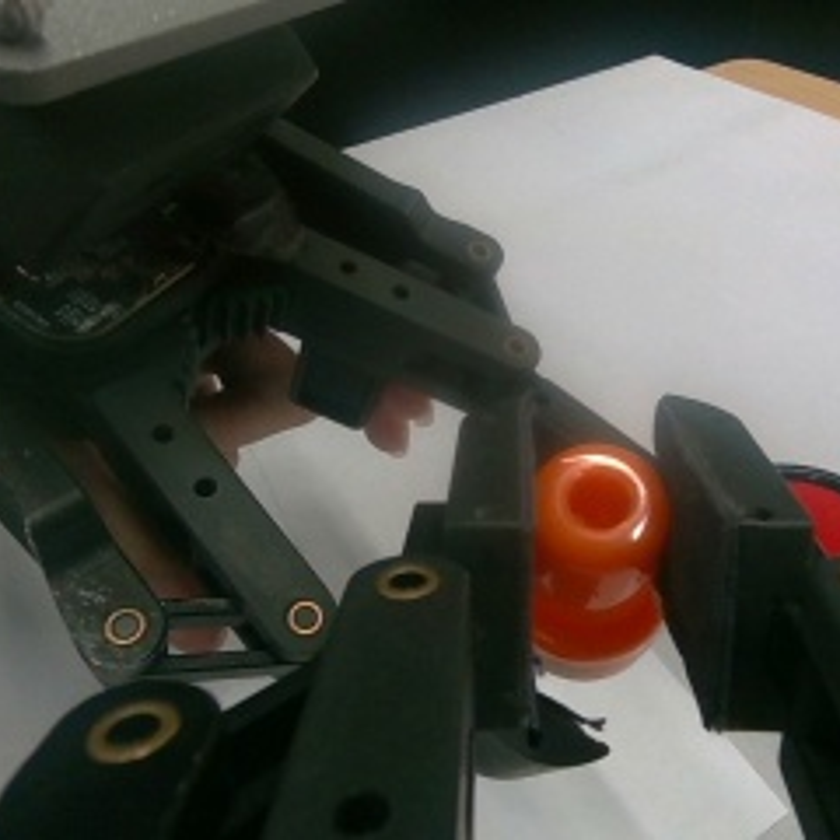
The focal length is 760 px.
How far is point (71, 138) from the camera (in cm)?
8.1
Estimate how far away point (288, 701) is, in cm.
6.6
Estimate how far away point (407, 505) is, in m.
0.257
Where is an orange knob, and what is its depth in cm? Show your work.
Position in the image: (603, 498)
Edge pixels: (602, 446), (602, 673)
Apparent size = 673 - 446 = 227 px
Real size: about 2.9 cm
Depth = focal length * real size / apparent size = 760 * 2.9 / 227 = 9.7 cm
